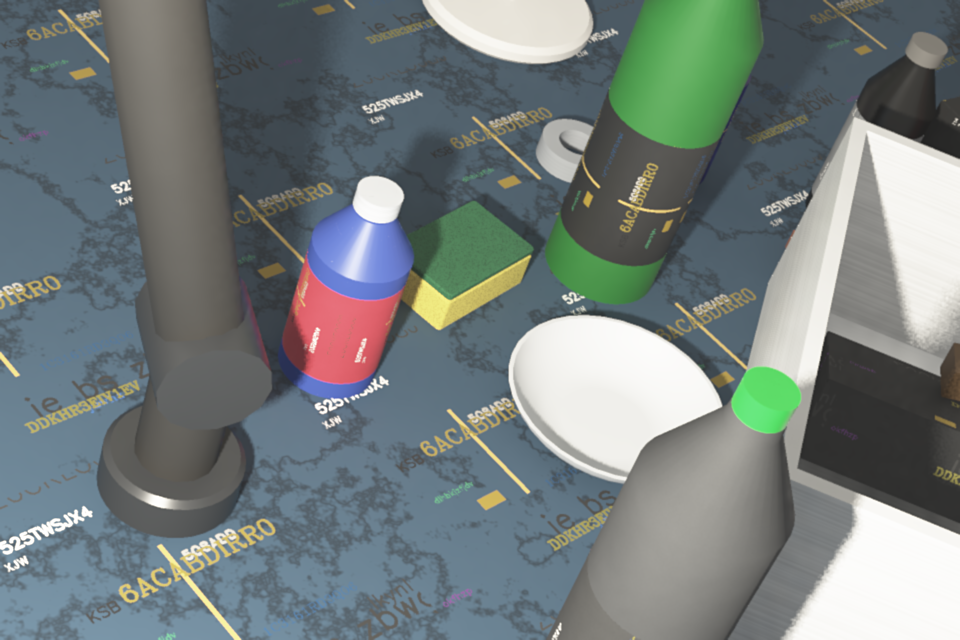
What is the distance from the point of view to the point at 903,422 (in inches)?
50.41

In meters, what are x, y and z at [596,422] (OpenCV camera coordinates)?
(0.082, 0.072, 1.312)

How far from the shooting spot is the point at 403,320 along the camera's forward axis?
52.71 inches

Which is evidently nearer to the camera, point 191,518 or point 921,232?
point 191,518

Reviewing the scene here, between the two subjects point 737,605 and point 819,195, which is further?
point 819,195

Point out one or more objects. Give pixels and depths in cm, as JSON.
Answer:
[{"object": "bowl", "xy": [604, 390], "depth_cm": 133.9}]

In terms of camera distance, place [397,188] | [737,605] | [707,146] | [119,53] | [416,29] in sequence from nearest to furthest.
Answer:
[119,53] → [737,605] → [397,188] → [707,146] → [416,29]

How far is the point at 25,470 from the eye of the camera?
3.759ft

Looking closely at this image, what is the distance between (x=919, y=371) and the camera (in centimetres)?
135.6

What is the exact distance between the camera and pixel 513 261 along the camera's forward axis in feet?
4.48

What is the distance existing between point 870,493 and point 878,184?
23.4 centimetres

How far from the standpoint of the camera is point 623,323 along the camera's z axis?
1354mm

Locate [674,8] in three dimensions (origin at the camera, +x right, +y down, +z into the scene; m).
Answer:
(0.132, -0.211, 1.265)

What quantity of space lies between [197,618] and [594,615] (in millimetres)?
253

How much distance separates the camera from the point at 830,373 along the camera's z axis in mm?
1288

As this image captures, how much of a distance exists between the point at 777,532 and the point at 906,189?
52.5 cm

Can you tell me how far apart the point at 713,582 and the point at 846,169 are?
47.6cm

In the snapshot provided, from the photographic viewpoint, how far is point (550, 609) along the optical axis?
1183 millimetres
